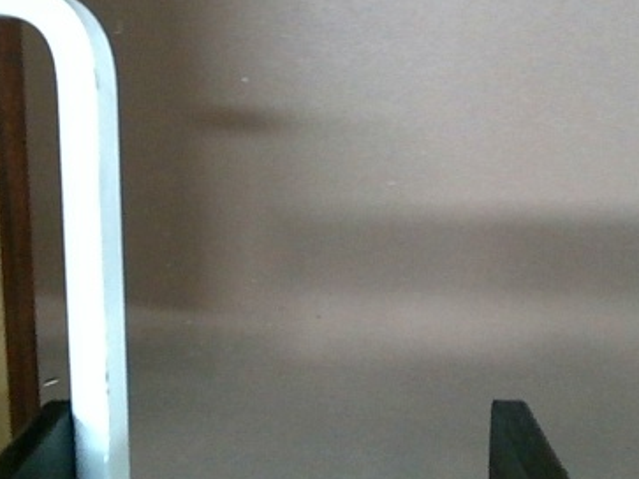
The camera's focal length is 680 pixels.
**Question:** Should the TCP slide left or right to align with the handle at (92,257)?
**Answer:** left

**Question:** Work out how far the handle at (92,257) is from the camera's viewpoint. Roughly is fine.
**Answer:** 5 in

